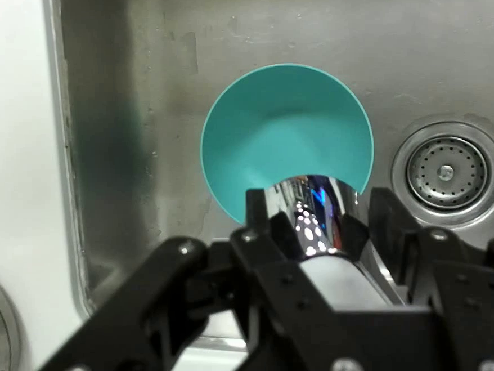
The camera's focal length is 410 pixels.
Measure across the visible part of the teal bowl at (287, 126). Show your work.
Actual span ≈ 16.6 cm
Opposite edges: (201, 157), (366, 115)
Apparent span = √((366 − 201)² + (157 − 115)²) = 170 px
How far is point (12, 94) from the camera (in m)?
0.374
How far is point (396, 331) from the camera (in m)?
0.089
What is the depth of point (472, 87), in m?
0.425
